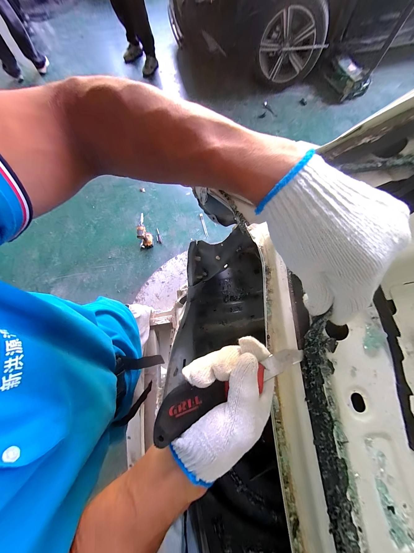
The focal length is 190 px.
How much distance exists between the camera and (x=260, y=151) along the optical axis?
0.142m

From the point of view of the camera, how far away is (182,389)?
0.656 feet

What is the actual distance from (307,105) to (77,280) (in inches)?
111.53

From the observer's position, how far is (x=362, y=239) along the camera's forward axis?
12.2 cm

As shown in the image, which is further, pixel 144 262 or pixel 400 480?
pixel 144 262

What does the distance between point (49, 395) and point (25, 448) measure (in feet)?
0.149

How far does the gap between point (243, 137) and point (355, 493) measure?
12.86 inches

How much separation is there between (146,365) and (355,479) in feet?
1.479

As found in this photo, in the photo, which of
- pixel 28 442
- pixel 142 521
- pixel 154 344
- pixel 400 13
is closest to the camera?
pixel 28 442

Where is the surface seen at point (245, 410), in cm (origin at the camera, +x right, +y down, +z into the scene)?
(3.5, 11.9, 16.8)

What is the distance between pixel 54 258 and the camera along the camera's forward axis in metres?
1.606

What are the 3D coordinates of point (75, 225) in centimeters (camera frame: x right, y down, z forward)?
(-116.1, -45.4, 166.1)

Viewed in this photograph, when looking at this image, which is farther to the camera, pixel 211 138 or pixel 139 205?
pixel 139 205

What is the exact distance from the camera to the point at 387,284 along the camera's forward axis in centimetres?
21.2

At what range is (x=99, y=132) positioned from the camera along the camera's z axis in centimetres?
17.7

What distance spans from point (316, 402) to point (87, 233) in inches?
76.62

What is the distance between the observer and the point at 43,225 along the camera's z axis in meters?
1.647

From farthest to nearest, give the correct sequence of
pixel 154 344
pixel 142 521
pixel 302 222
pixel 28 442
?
pixel 154 344, pixel 142 521, pixel 28 442, pixel 302 222

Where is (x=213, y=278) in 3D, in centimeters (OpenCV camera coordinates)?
(2.9, 1.0, 84.3)

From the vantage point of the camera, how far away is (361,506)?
16.9 centimetres

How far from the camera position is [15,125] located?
0.148 m

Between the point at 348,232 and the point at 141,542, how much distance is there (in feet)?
1.136

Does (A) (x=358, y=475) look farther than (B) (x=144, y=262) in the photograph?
No
